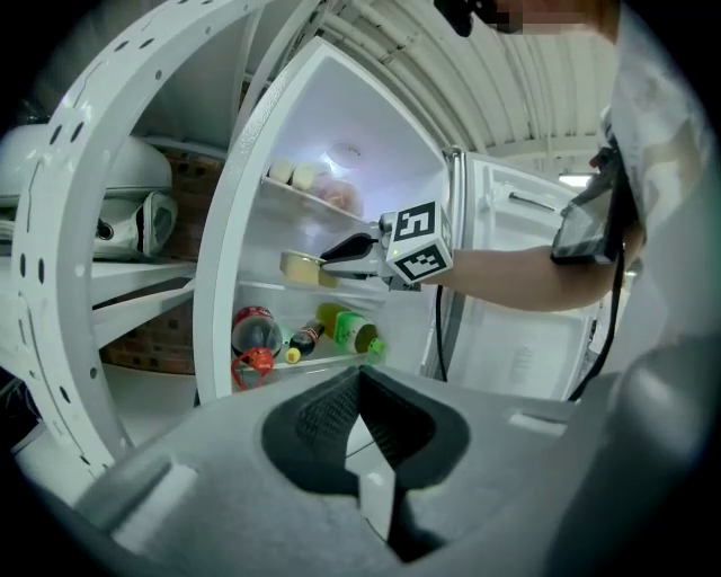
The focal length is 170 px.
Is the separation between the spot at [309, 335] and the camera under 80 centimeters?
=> yes
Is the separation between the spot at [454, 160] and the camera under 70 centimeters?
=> yes
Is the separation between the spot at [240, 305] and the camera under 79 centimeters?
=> yes
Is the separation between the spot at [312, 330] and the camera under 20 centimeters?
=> no
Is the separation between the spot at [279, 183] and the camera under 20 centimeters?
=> no
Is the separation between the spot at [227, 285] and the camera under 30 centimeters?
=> yes
